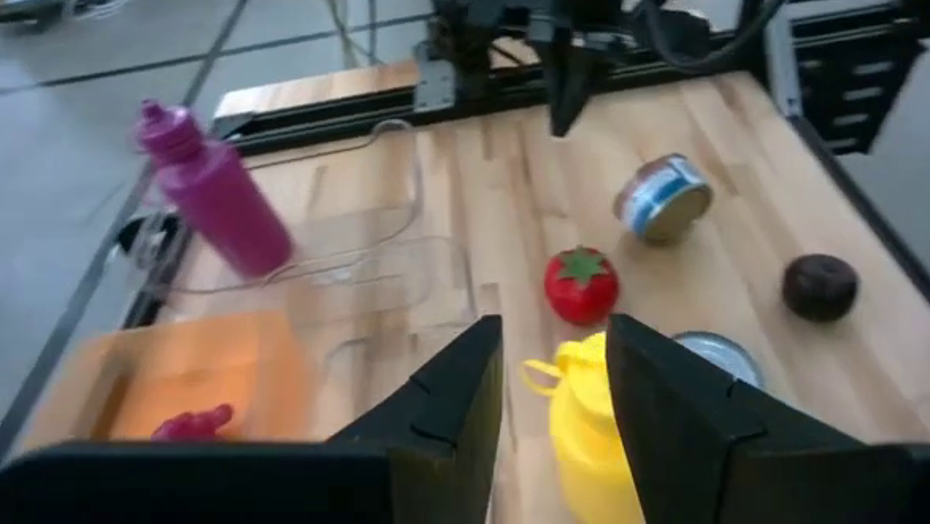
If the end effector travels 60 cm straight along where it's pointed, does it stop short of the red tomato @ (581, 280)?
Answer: nope
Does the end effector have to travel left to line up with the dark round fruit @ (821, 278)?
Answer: nope
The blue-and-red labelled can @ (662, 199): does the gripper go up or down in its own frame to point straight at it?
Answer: down
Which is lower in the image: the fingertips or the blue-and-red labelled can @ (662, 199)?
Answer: the fingertips
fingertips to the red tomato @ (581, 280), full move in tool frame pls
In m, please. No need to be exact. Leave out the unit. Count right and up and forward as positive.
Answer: +0.05, -0.12, +0.29
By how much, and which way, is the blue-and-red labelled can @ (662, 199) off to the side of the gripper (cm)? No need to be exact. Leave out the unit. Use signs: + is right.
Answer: +12
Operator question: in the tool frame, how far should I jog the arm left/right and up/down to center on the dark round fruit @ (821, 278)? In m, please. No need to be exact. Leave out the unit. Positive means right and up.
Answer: +0.24, -0.11
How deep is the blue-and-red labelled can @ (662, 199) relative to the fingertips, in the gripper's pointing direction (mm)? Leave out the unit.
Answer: 342
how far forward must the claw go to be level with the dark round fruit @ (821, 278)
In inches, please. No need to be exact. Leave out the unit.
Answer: 11
